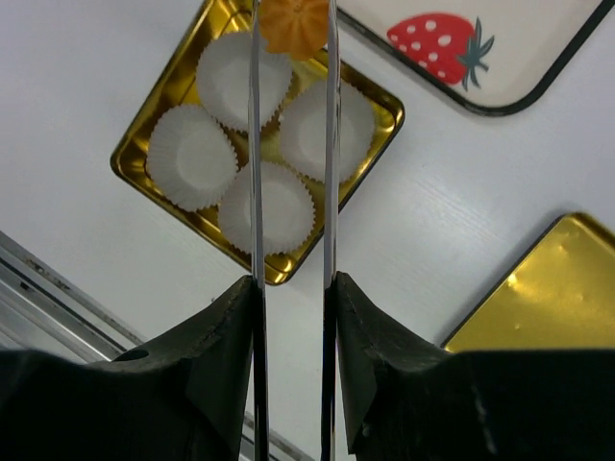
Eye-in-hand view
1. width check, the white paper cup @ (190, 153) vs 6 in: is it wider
No.
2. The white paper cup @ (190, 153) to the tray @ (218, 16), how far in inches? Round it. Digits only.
4
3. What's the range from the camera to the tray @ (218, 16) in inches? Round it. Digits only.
12
